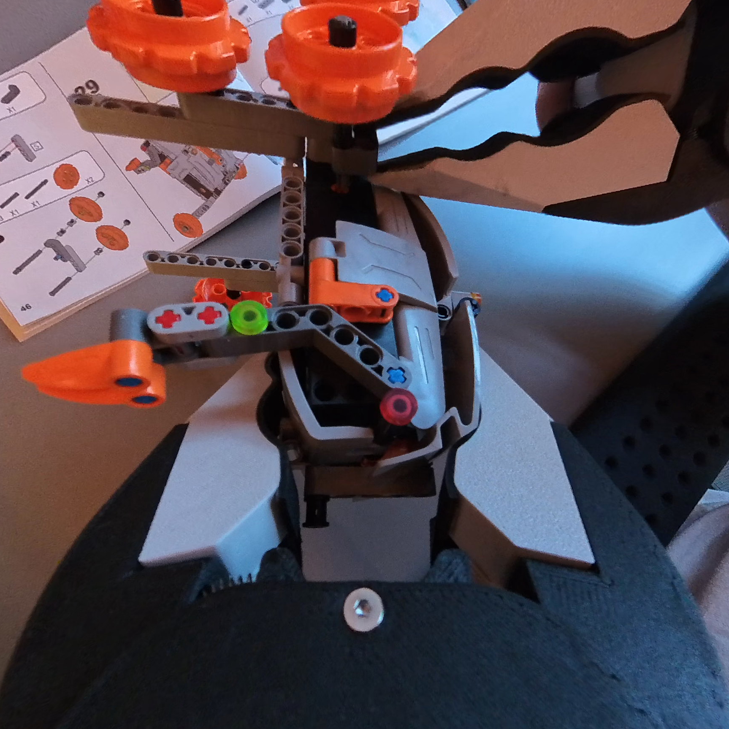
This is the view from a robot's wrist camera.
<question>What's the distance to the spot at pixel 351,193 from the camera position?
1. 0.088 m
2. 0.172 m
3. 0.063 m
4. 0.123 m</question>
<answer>4</answer>
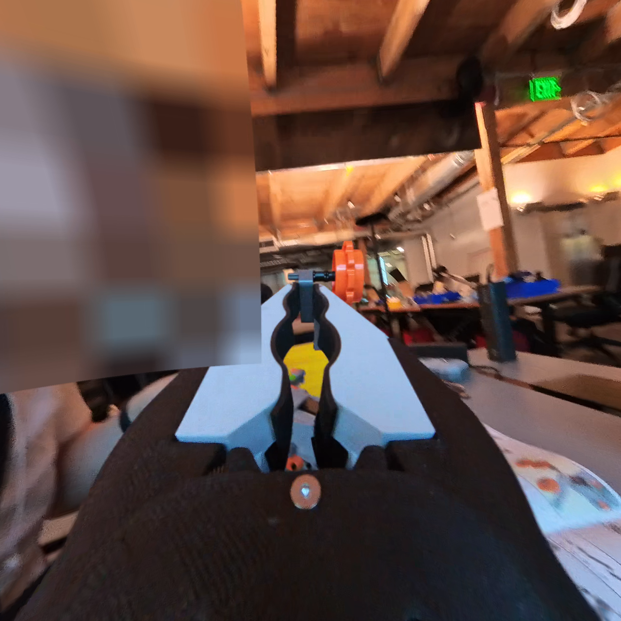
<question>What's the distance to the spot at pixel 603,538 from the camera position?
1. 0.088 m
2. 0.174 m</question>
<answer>2</answer>
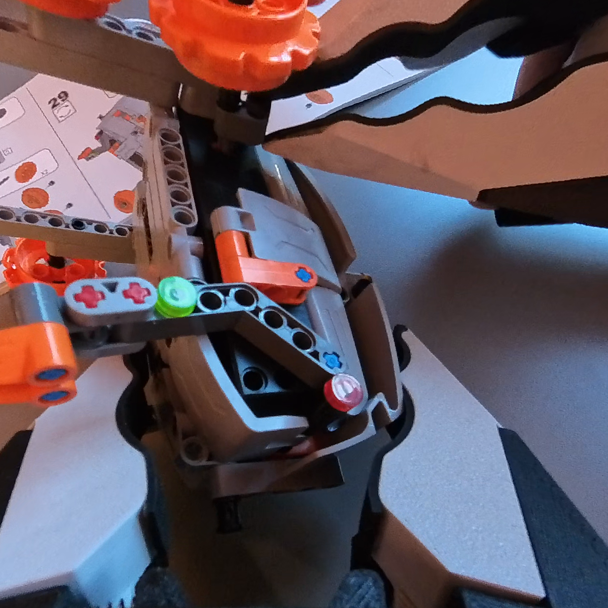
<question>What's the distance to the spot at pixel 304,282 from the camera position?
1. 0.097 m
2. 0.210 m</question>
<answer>1</answer>
